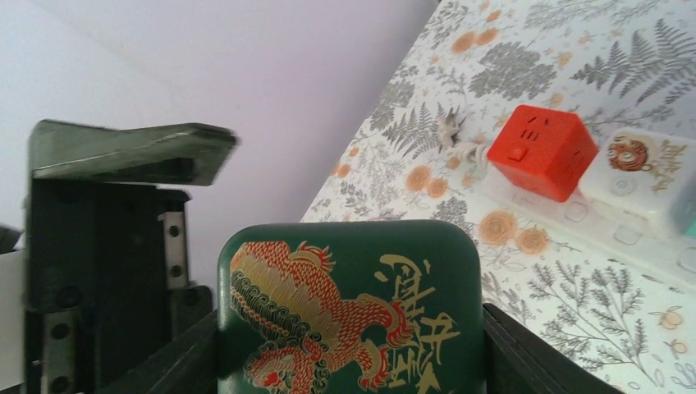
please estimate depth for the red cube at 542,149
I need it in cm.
29.1 centimeters
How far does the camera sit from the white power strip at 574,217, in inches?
12.1 inches
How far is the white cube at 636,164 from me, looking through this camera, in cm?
23.8 centimeters
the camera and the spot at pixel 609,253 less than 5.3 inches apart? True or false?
False
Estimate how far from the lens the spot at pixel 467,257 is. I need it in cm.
7.4 centimeters
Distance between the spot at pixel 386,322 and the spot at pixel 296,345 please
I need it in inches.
0.8 inches
